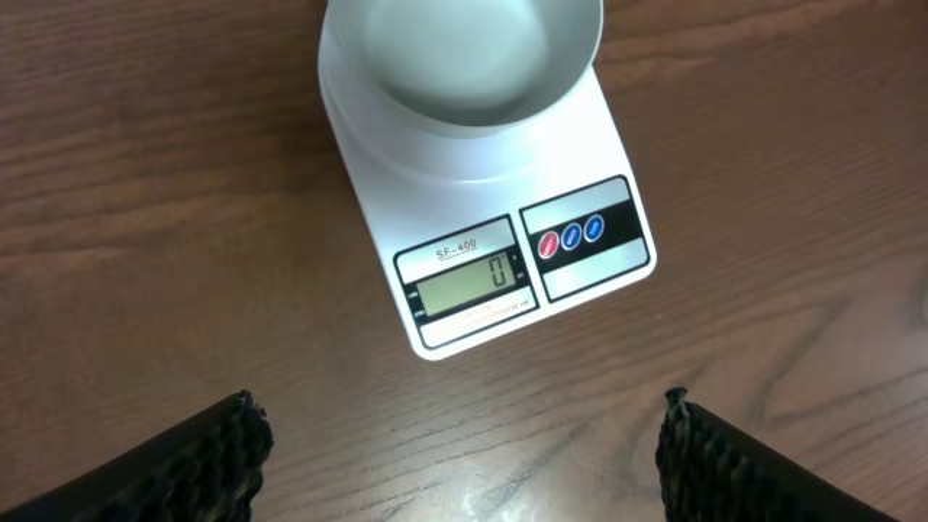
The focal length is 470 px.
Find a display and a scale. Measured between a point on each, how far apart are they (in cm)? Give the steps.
Display: at (482, 277), depth ≈ 25.7 cm
Scale: at (503, 212), depth ≈ 25.8 cm
Difference across the image ≈ 3.8 cm
Depth difference = 25.8 - 25.7 = 0.1 cm
Distance = √(difference across the image² + depth difference²) = √(3.8² + 0.1²) = 3.8 cm
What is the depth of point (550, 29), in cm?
24.2
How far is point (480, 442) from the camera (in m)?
0.267
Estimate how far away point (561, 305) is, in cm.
26.6
